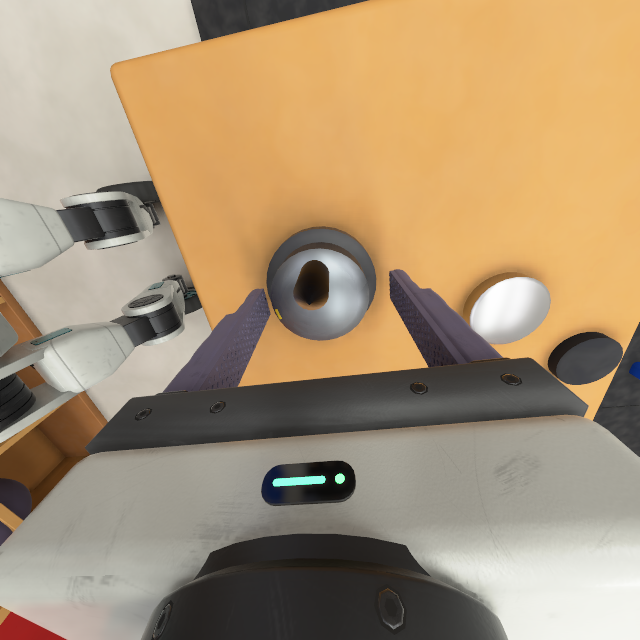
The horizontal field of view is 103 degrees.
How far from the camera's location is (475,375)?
7.1cm

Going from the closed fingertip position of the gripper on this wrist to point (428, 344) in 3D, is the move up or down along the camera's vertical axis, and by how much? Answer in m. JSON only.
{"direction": "down", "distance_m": 0.034}

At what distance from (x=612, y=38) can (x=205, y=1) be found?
1026 millimetres

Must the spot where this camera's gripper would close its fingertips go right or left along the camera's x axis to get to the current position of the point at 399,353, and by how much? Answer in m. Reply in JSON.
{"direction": "right", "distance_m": 0.082}

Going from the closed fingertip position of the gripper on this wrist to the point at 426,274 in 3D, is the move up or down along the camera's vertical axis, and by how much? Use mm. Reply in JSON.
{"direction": "up", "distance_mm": 21}

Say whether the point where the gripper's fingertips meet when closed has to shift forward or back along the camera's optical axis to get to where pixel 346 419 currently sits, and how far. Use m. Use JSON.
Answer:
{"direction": "back", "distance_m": 0.142}

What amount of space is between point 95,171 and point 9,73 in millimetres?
318

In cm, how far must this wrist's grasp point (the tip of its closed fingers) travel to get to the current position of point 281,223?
7.5

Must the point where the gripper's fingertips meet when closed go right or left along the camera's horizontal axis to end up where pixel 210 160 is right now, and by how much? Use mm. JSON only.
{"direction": "left", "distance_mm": 93}

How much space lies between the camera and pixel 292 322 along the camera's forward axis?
0.210m

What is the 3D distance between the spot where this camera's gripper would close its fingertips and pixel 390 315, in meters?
0.085

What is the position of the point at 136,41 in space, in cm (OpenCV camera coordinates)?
(-54.9, -83.3, 75.9)

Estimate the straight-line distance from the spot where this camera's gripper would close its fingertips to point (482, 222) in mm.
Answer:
145

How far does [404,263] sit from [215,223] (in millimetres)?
174

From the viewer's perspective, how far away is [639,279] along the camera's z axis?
231 mm

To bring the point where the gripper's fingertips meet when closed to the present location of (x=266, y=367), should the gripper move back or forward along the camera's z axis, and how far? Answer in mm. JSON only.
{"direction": "forward", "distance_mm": 89}

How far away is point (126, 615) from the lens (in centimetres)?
4.8

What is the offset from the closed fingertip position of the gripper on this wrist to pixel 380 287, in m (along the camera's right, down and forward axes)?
(0.053, -0.010, 0.038)

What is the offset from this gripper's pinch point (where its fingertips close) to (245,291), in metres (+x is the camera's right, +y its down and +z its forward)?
(-0.080, -0.007, 0.046)

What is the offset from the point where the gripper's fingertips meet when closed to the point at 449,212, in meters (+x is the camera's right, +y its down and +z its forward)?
(0.103, -0.068, 0.005)
